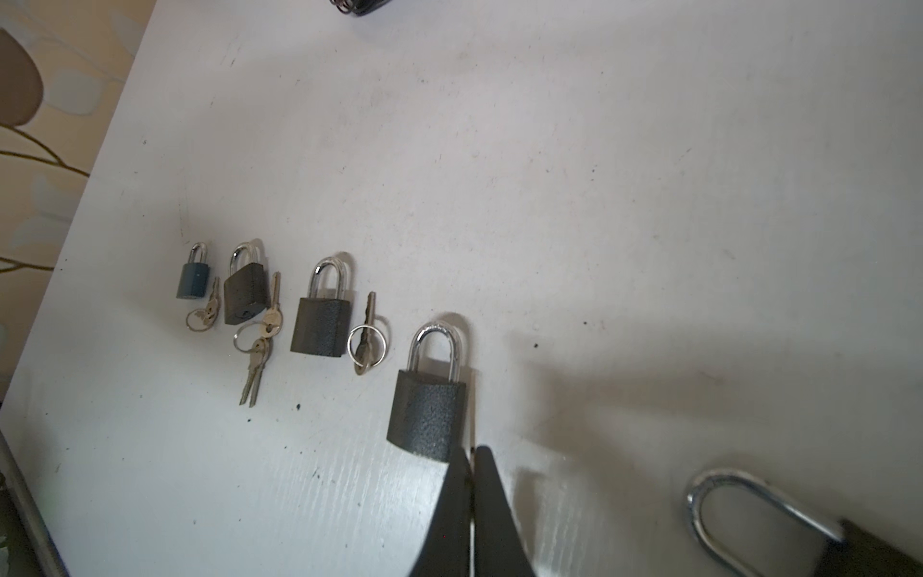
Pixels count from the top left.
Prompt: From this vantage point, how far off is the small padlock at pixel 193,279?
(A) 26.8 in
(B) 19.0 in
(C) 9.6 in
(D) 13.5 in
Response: C

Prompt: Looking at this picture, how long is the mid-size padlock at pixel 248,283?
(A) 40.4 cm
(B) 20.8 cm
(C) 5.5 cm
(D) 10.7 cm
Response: C

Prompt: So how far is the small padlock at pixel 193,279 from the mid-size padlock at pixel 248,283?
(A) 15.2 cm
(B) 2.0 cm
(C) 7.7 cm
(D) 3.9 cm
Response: C

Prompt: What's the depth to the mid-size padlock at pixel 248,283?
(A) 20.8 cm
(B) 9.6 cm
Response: A

